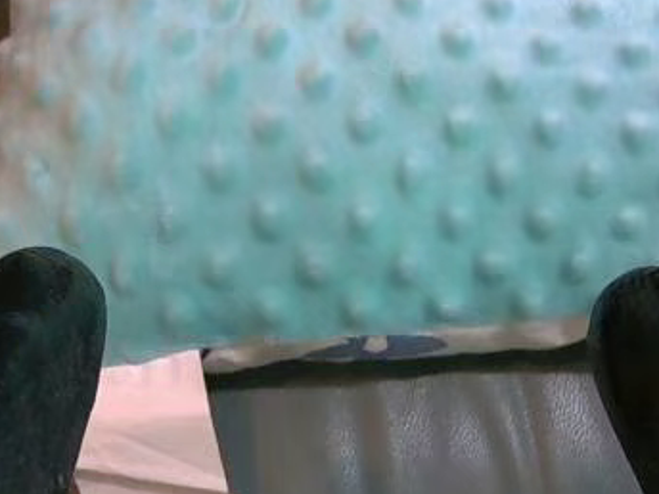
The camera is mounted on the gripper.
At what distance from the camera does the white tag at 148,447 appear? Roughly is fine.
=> roughly 23 centimetres
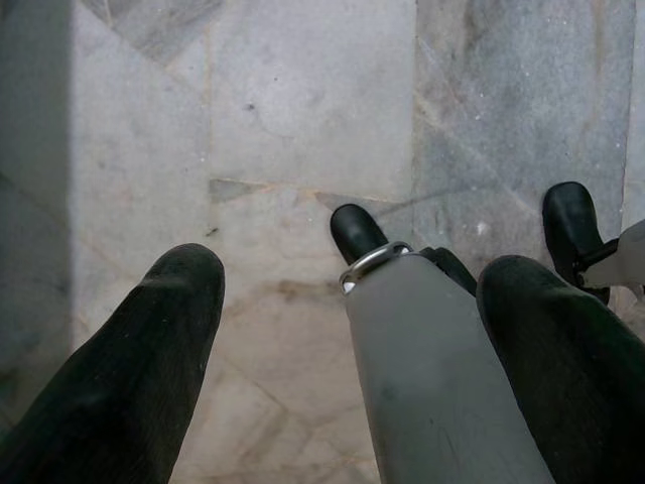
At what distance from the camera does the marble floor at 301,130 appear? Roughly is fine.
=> roughly 61 centimetres
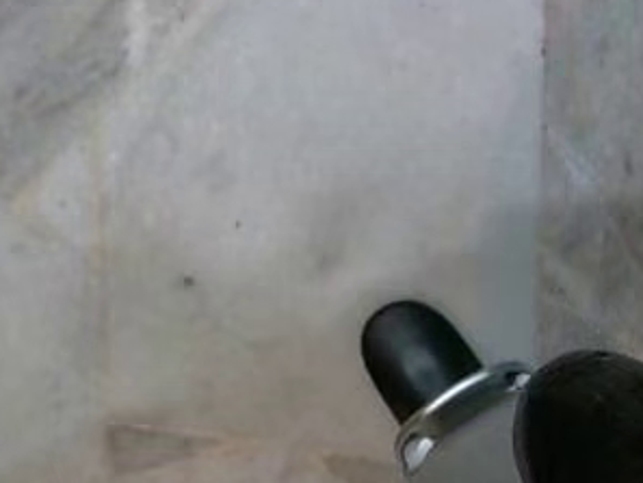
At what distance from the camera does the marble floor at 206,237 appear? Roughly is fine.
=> roughly 63 centimetres
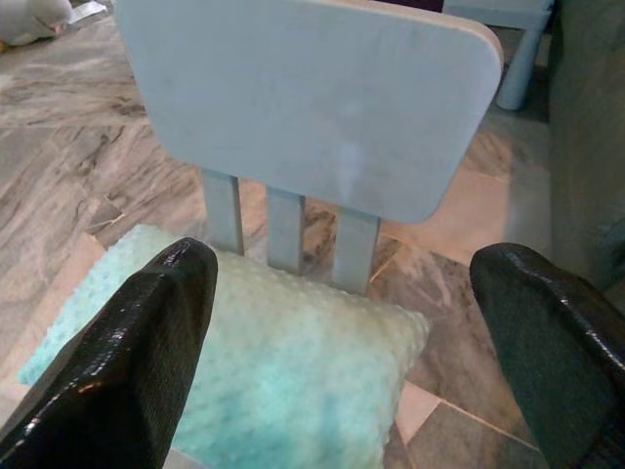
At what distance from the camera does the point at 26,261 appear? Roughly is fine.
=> roughly 98 centimetres
